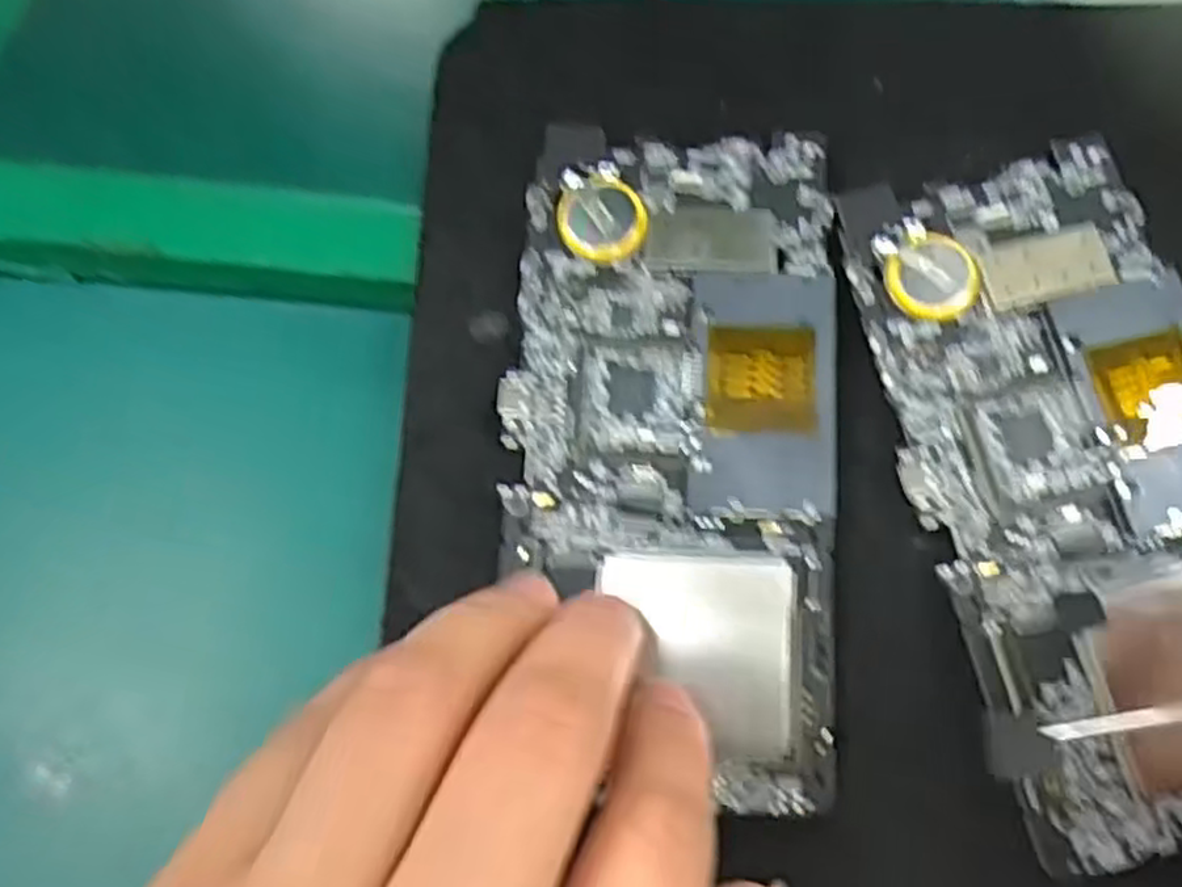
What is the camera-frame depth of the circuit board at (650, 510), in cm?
20.8
